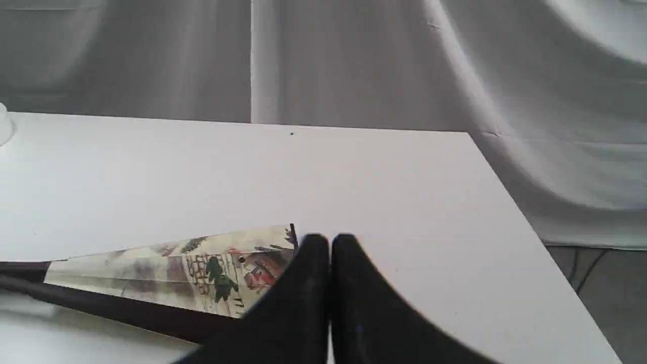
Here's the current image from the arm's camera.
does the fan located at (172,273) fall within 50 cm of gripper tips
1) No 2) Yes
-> 2)
